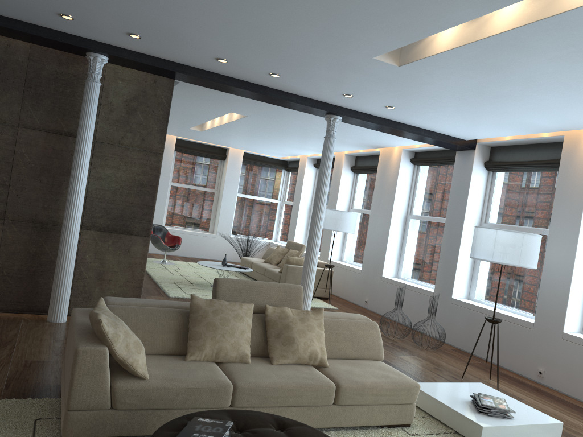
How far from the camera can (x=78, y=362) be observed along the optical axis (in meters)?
2.91

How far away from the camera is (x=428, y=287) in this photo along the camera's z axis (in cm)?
845

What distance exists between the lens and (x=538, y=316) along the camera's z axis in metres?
6.13

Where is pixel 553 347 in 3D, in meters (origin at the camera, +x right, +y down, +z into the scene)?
(3.06, 1.51, 5.90)

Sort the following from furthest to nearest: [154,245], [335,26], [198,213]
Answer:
[198,213], [154,245], [335,26]

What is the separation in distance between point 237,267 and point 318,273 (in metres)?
1.56

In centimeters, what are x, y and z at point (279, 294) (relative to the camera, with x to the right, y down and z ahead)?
(-10, 63, 420)

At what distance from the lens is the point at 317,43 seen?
4268 mm

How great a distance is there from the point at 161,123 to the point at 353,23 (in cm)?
303

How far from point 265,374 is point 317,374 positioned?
0.43 m

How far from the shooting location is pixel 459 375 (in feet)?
19.0

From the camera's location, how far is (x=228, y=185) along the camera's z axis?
1341cm

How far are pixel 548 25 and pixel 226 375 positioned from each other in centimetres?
315

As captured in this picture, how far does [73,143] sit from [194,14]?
2411 millimetres

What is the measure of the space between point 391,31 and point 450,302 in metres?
4.84

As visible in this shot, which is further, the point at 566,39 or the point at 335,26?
the point at 335,26

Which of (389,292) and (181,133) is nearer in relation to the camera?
(389,292)

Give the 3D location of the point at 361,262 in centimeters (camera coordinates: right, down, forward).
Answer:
(144, 89, 1036)

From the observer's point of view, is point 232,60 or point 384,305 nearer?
point 232,60

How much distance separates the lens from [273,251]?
11.1 m

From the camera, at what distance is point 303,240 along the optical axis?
502 inches

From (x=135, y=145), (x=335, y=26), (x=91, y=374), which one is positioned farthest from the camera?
(x=135, y=145)

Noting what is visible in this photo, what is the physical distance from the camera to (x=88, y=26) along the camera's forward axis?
4.79 metres
